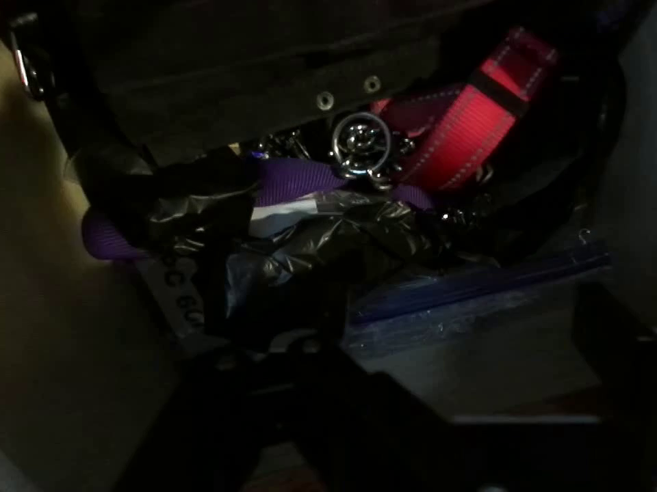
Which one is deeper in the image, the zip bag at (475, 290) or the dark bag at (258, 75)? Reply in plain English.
Of the dark bag at (258, 75) and the zip bag at (475, 290), the camera is farther from the zip bag.
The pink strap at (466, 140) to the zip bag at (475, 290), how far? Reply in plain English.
The distance from the pink strap at (466, 140) to the zip bag at (475, 290) is 11.6 centimetres.
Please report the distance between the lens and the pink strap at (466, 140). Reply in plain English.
The pink strap at (466, 140) appears at a camera distance of 21.8 centimetres.
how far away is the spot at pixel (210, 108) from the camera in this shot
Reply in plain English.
Measured from the camera, the spot at pixel (210, 108) is 21.9 centimetres away.
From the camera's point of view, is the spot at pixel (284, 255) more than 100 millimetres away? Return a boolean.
true
